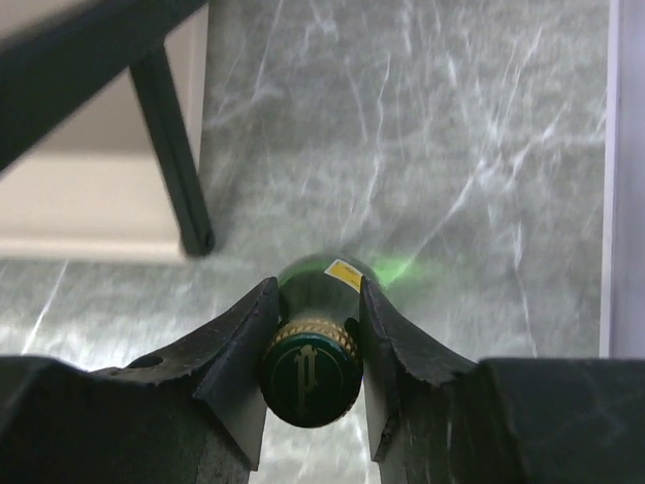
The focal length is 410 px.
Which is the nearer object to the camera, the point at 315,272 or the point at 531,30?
the point at 315,272

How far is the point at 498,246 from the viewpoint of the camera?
28.4cm

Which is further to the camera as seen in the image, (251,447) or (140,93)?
(140,93)

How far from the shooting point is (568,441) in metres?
0.03

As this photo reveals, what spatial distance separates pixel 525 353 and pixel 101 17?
30.2cm

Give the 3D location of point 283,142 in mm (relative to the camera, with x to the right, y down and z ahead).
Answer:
(-29, -74, 304)

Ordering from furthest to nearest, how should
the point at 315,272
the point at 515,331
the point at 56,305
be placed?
the point at 56,305 → the point at 515,331 → the point at 315,272

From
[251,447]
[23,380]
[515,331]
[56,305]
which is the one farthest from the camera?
[56,305]

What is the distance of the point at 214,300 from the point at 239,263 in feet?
0.11

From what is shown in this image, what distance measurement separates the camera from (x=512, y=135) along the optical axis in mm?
288

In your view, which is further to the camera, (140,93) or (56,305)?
(56,305)

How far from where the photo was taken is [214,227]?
304 millimetres

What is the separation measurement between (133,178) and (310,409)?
0.24m

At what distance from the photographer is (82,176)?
0.29 metres

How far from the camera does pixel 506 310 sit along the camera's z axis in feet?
0.92

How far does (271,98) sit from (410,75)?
0.344 feet

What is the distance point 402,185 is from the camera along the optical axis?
293 mm

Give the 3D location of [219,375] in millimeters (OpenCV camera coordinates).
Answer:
(-19, 25, 76)

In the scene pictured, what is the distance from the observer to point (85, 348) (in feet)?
1.01

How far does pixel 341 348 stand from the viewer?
0.11 metres

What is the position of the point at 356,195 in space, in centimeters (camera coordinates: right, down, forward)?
(2.5, -3.4, 29.6)

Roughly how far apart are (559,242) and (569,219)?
18 millimetres

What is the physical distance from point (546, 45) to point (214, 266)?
29.4 cm
